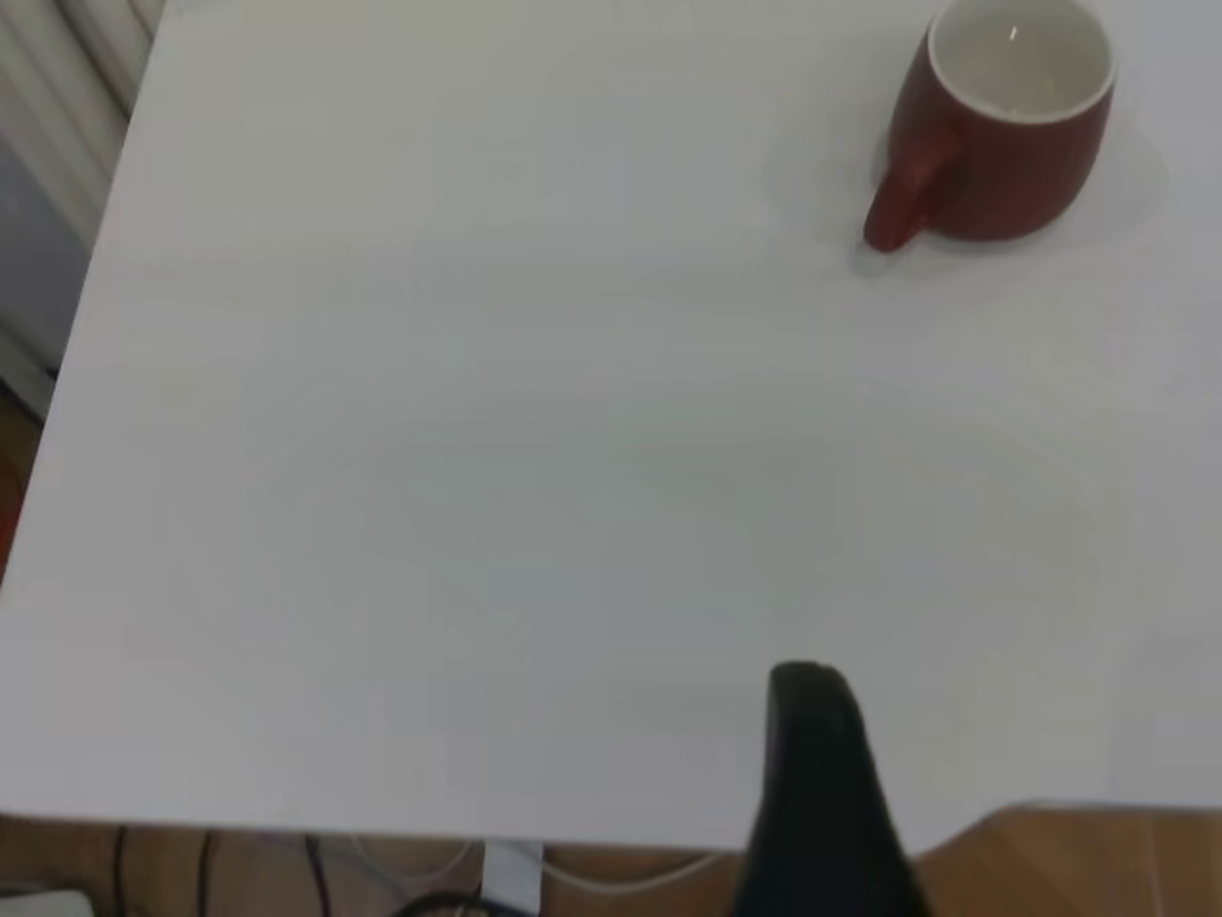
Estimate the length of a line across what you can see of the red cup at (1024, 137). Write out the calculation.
True size ≈ 8.9 cm
Opposite edges: (896, 105), (1095, 156)
Size in pixels = sqrt((1095 - 896)^2 + (156 - 105)^2) = 205 px
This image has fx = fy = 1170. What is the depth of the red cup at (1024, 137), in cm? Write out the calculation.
Distance from the camera = focal length * true size / size in pixels = 1170 * 8.9 / 205 = 50.8 cm
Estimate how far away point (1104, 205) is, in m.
0.561
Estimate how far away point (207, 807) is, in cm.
48.2
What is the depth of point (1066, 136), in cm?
49.0
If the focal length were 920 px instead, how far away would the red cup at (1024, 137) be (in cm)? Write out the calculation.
Distance from the camera = focal length * true size / size in pixels = 920 * 8.9 / 205 = 39.9 cm
